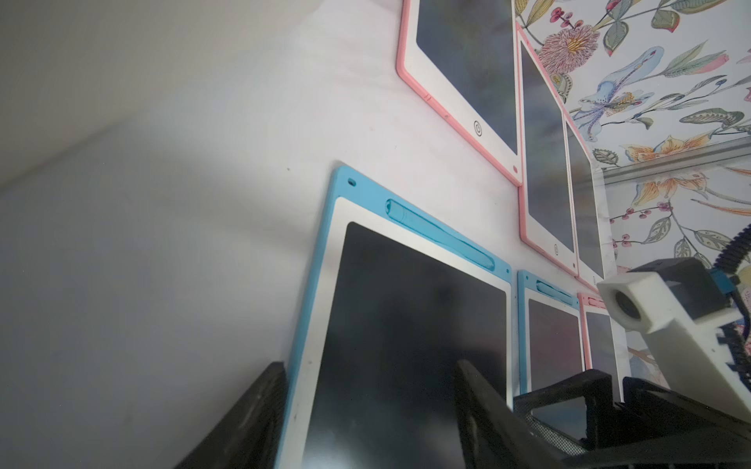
Relative to the jaws, the side-to-side position of the tablet at (x=408, y=303) is 2 cm right.
The tablet at (x=408, y=303) sits 14 cm from the camera.
